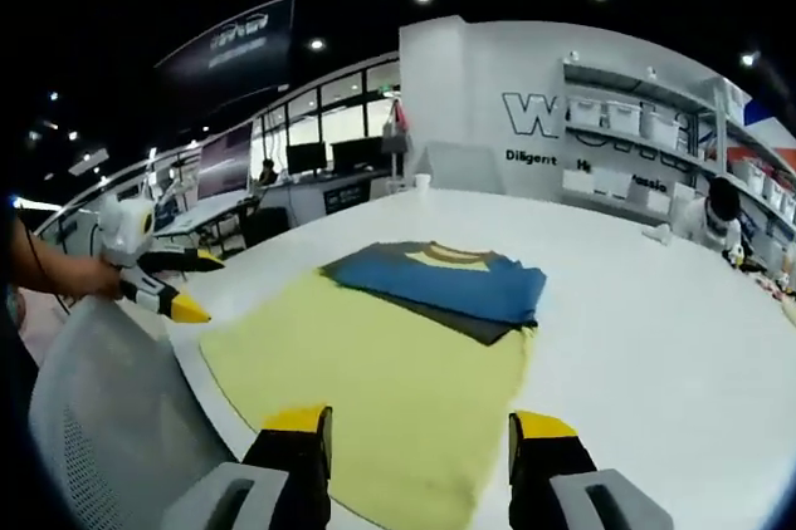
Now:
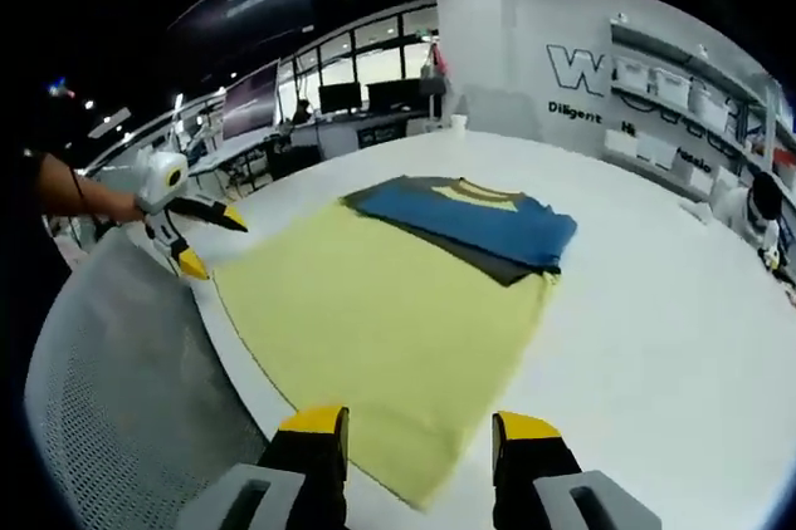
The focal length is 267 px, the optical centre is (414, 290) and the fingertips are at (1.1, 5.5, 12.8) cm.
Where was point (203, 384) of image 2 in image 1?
[188, 455]
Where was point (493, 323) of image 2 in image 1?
[482, 382]
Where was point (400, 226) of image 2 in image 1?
[380, 296]
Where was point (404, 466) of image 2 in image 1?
[425, 519]
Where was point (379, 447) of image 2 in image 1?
[397, 507]
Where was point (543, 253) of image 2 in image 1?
[519, 309]
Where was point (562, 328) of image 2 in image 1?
[546, 376]
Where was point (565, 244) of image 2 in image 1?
[538, 297]
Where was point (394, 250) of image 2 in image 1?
[375, 320]
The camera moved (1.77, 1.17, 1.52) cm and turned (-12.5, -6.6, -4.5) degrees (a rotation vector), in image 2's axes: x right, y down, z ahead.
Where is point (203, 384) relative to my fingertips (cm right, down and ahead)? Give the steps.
In image 1: (188, 455)
Lens distortion: too large to triangulate
Estimated depth: about 16.8 cm
Right of the camera: about -18.6 cm
Down from the camera: about 8.3 cm
Offset = (right, down, depth) - fingertips = (-18.6, 8.3, 16.8) - (1.1, 5.5, 12.8) = (-19.7, 2.8, 4.0) cm
Between the fingers? no
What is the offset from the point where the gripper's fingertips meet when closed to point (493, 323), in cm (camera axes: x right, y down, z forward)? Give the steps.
In image 1: (482, 382)
Lens distortion: too large to triangulate
Estimated depth: about 21.7 cm
Right of the camera: about 6.6 cm
Down from the camera: about 2.8 cm
Offset = (right, down, depth) - fingertips = (6.6, 2.8, 21.7) - (1.1, 5.5, 12.8) = (5.5, -2.7, 8.9) cm
Between the fingers? no
